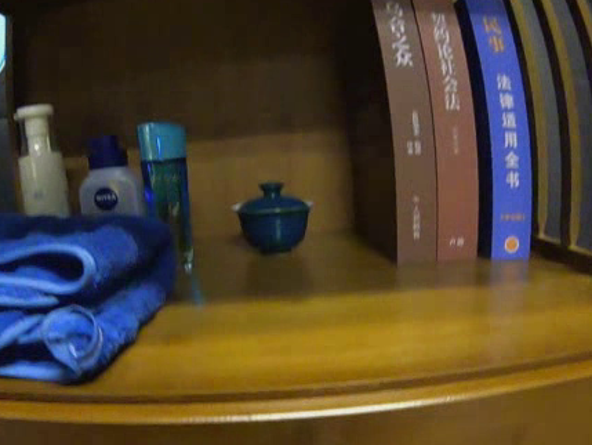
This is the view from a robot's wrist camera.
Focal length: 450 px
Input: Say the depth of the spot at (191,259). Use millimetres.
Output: It's about 393 millimeters away.
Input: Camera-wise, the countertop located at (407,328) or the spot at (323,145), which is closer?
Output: The countertop located at (407,328) is nearer.
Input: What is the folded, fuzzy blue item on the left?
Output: Probably a towel
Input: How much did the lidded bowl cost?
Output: I can't tell the bowl's price from the photo.
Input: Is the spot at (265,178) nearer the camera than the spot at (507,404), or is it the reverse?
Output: Pretty sure it's the spot at (507,404).
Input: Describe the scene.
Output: A wooden shelf holds a folded blue cloth and several bottles on the left, with a small lidded bowl near the middle. On the right stands a row of upright books, including two brownish ones and a blue one with Chinese characters on their spines.
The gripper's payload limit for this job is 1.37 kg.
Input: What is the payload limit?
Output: The payload limit is 1.37 kg.
